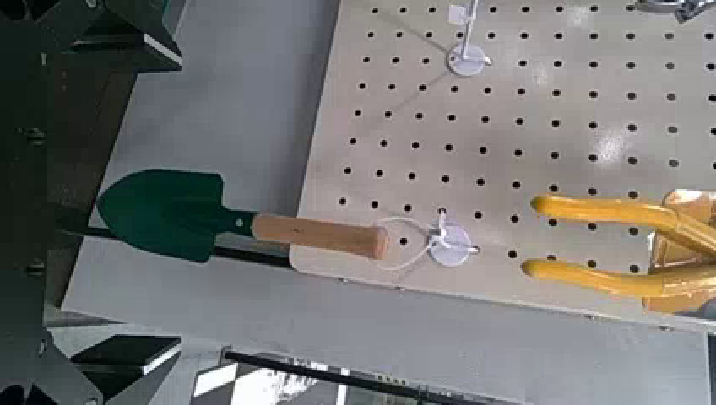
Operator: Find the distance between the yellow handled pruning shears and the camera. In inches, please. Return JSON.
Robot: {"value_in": 7.5}
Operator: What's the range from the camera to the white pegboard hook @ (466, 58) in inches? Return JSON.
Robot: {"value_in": 13.2}
